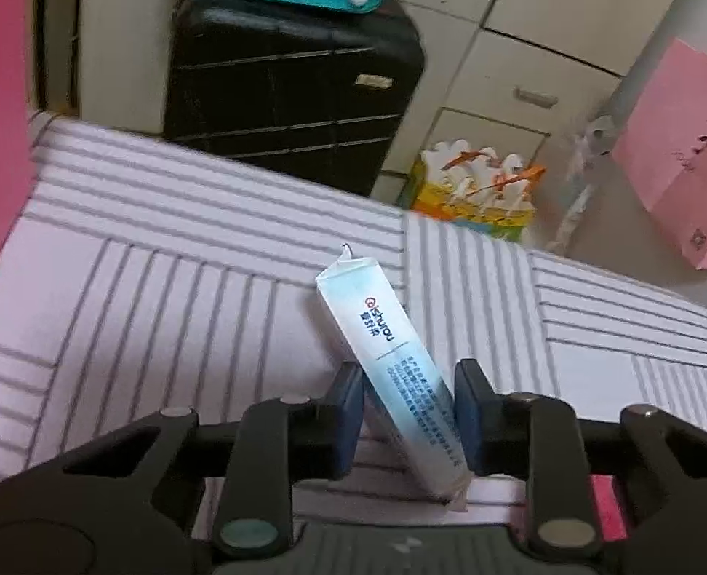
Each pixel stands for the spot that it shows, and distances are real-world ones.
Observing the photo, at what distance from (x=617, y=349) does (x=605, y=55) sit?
0.90 m

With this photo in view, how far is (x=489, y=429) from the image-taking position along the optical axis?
106 mm

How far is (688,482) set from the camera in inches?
2.55

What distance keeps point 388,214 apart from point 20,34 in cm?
18.5

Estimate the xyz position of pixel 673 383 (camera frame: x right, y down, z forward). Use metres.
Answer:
(0.170, 0.055, 0.253)

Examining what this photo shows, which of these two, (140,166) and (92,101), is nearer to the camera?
(140,166)

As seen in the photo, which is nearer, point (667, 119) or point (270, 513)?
point (270, 513)

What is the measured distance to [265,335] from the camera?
201 mm

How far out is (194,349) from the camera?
189mm

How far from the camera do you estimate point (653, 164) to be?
30.24 inches

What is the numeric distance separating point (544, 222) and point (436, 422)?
1.01 meters

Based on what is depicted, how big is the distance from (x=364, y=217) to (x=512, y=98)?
880mm

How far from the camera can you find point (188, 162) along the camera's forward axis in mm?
243

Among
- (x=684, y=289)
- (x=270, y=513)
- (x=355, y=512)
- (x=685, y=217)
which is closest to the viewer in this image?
(x=270, y=513)

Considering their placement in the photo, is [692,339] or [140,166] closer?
[140,166]

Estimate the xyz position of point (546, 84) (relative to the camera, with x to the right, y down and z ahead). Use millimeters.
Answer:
(381, -403, 982)

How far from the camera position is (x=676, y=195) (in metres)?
0.71

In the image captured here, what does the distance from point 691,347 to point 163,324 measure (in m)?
0.28

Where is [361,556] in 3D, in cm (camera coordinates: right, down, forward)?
(0.0, 3.1, 5.7)

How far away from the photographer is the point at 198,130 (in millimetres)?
732

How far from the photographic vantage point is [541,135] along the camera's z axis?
1.08m

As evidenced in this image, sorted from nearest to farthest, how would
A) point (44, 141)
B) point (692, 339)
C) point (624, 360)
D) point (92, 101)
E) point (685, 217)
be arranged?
point (44, 141) → point (624, 360) → point (692, 339) → point (685, 217) → point (92, 101)

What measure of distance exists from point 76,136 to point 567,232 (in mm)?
1013
